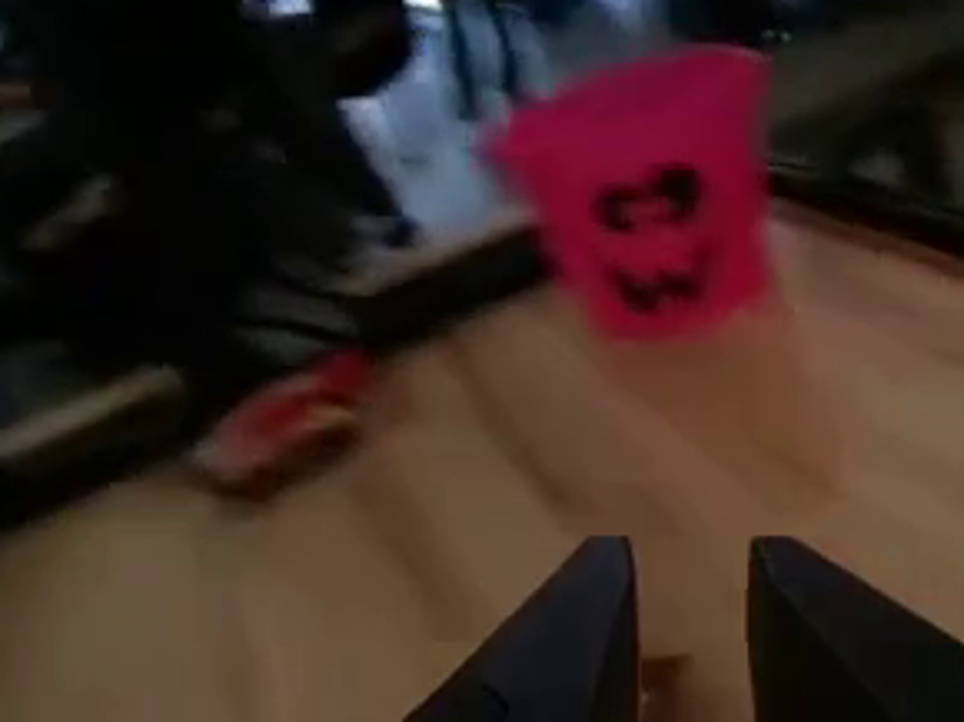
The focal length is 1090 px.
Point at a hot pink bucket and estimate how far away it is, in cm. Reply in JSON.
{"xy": [629, 154], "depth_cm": 53.5}
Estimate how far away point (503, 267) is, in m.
0.70
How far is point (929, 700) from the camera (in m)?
0.07
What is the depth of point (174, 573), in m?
0.53
